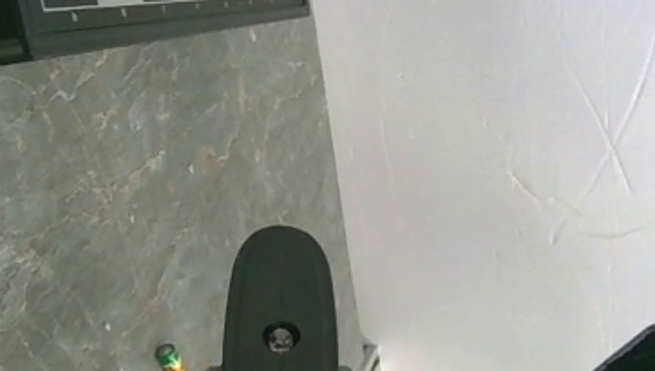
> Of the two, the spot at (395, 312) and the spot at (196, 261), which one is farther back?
the spot at (395, 312)
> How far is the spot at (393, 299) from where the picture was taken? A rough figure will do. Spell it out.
seventy-eight centimetres
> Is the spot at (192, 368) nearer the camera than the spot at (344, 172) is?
yes
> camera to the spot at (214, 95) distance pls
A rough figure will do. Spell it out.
forty-nine centimetres
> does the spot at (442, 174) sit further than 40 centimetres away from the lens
yes
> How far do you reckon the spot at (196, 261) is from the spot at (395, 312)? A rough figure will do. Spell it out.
thirty-eight centimetres
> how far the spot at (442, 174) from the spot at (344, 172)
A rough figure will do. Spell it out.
nine centimetres
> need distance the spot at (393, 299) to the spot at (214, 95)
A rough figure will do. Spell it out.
thirty-six centimetres
